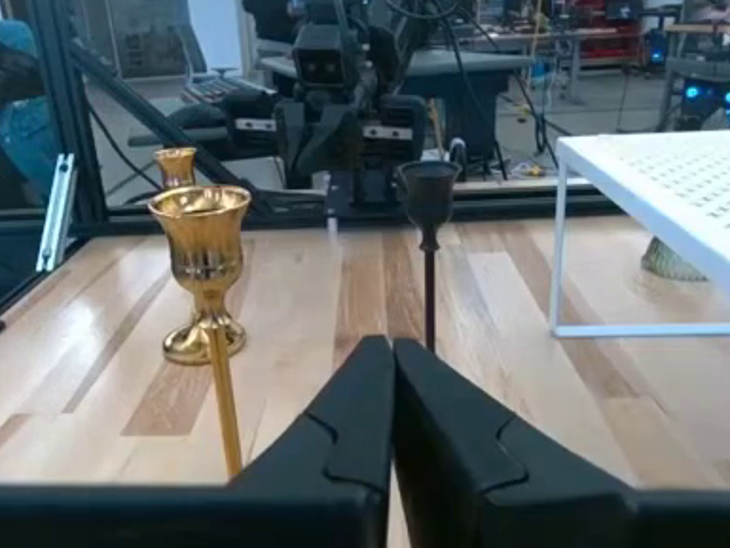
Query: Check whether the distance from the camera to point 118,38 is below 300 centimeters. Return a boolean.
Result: false
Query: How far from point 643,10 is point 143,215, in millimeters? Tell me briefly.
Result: Between point 143,215 and point 643,10, the distance is 4802 millimeters.
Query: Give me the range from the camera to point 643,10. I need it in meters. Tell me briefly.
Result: From the lens, point 643,10 is about 4.549 meters away.
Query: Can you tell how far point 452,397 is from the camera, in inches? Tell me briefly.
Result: Looking through the camera, point 452,397 is about 3.1 inches away.
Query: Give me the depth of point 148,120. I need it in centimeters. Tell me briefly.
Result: Measured from the camera, point 148,120 is 71.2 centimeters away.
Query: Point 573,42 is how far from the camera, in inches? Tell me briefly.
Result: The camera sees point 573,42 at a depth of 183.7 inches.
